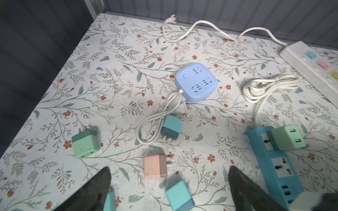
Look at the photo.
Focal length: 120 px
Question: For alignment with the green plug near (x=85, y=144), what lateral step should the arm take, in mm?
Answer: left 174

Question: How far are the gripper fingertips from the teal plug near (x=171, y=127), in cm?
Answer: 17.8

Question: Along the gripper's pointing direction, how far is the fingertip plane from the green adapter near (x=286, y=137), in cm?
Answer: 11.4

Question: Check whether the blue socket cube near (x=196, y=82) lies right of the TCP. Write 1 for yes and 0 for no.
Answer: 1

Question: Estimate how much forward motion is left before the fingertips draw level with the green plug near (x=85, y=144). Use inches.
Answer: 5.1

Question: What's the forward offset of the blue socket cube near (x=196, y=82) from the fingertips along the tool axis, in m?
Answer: 0.251

